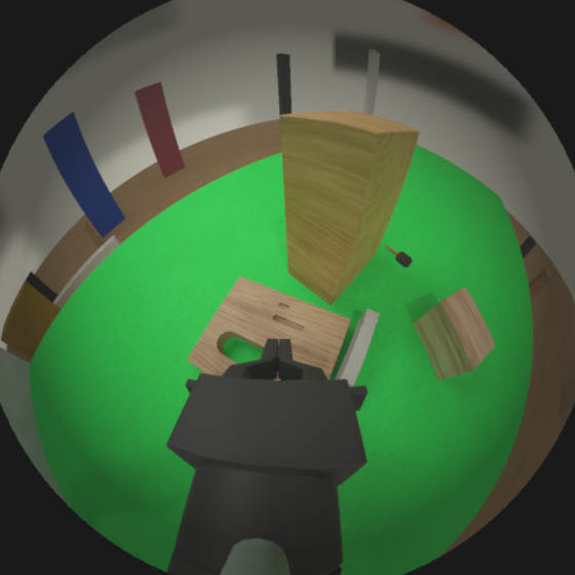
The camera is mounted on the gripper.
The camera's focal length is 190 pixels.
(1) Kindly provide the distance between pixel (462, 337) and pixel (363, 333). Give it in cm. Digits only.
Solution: 10.4
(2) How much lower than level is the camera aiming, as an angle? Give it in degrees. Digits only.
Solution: 58
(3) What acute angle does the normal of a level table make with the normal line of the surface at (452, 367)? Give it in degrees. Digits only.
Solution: 90
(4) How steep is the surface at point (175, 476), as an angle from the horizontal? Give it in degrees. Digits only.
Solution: 0
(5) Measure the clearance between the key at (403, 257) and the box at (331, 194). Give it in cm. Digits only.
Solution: 2.3
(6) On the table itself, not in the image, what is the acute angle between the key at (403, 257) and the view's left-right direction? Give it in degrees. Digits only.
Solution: 49
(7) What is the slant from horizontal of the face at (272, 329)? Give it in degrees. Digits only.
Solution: 0
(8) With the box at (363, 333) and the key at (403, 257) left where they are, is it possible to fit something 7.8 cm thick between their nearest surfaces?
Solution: yes
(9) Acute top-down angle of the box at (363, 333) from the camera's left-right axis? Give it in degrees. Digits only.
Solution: 62
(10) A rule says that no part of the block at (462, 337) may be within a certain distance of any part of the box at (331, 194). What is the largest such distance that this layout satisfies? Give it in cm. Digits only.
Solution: 9.5
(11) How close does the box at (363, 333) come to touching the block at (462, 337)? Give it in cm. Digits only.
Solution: 6.0
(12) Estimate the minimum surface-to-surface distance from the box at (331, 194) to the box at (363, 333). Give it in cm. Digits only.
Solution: 3.6
